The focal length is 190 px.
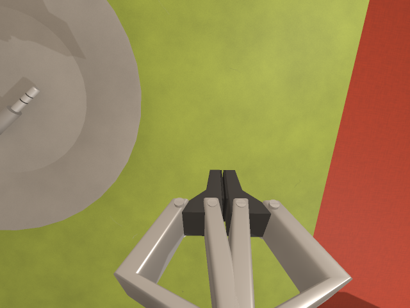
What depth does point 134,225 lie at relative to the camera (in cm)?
20.8

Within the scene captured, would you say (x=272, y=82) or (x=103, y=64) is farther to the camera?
(x=272, y=82)

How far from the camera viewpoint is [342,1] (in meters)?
0.185

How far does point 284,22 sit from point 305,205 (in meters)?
0.198

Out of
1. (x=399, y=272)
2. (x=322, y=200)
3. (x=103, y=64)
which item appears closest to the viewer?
(x=103, y=64)

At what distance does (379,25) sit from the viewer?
803 mm

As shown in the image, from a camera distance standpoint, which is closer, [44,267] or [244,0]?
[244,0]

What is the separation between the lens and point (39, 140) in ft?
0.602

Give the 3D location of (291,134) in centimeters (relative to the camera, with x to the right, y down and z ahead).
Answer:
(9.5, -2.1, 20.3)

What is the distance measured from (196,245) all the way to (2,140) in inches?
8.92

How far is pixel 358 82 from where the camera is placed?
0.837 metres

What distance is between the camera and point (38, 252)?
20.6cm

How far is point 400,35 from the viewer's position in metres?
0.815

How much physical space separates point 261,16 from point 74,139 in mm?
221

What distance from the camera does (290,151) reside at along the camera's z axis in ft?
0.676

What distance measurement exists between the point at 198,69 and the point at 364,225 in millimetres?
1225

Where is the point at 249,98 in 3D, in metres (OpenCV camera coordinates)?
(0.047, -0.058, 0.194)
